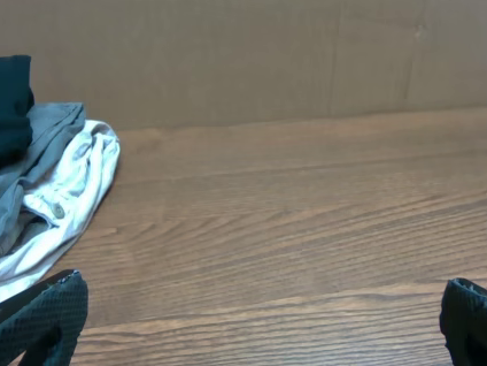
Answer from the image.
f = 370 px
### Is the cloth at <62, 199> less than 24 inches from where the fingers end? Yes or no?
yes

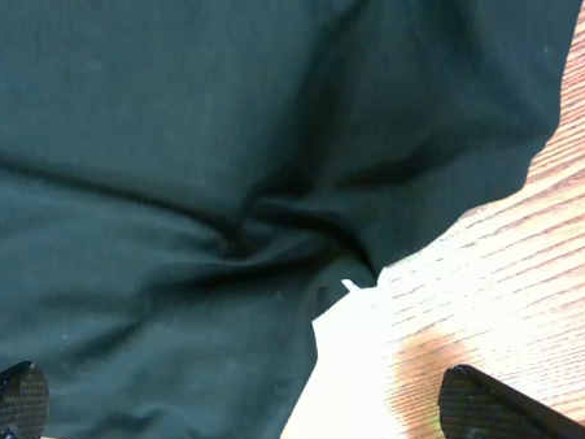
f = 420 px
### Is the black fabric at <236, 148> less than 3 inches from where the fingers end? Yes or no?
no

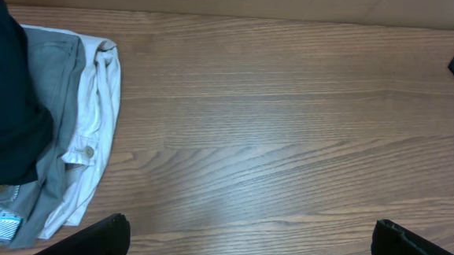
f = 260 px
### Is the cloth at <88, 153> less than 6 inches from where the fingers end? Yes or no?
no

